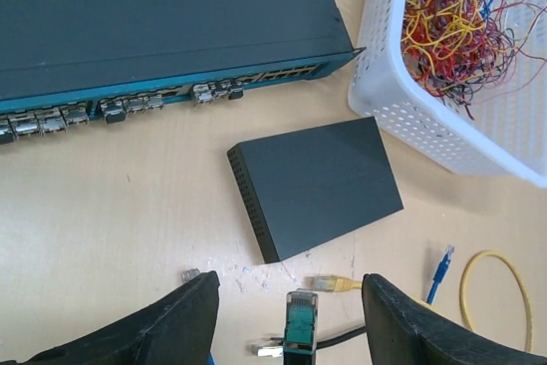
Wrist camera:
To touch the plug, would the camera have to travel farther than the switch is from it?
No.
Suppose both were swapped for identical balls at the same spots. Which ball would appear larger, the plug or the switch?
The plug.
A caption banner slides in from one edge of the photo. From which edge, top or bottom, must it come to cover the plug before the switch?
Bottom.
